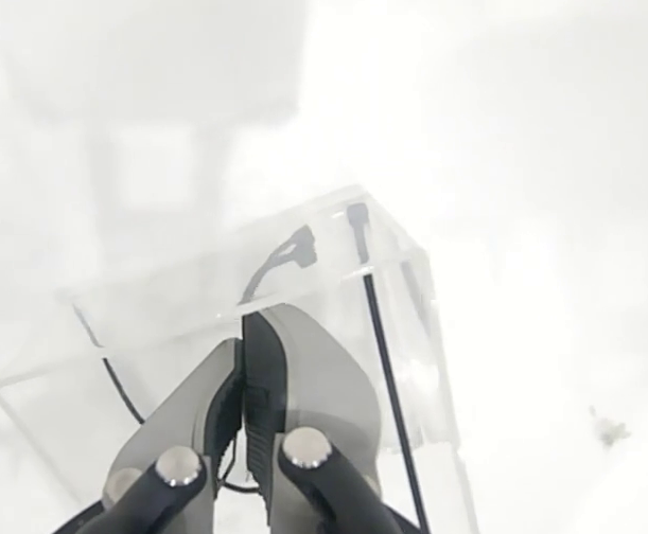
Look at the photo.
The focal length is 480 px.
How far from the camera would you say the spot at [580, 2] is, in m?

Roughly 0.119 m.

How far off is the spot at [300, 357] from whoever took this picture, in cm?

Roughly 10.3 cm.

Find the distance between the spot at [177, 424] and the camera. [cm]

Roughly 8.9 cm.

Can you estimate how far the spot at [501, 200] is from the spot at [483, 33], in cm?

Roughly 3.8 cm.

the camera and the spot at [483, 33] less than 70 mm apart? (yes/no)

No.

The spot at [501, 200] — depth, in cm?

Roughly 13.2 cm.

